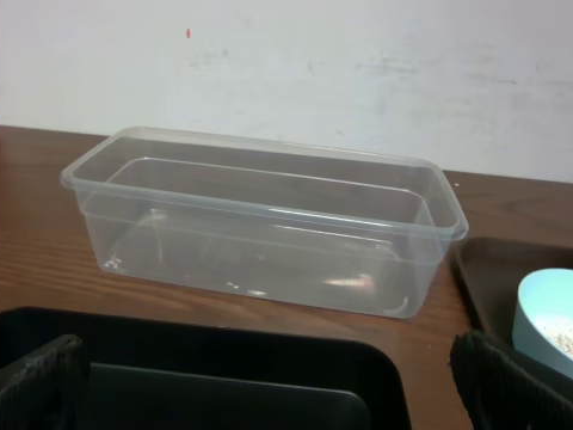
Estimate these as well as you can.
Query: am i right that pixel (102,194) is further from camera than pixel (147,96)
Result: no
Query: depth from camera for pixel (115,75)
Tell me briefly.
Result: Its depth is about 0.576 meters.
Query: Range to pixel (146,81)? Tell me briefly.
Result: 0.577 meters, roughly.
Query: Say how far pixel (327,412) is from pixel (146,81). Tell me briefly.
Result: 0.522 meters or so.
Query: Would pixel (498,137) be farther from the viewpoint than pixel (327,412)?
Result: yes
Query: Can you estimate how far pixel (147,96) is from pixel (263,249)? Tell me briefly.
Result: Looks like 0.404 meters.
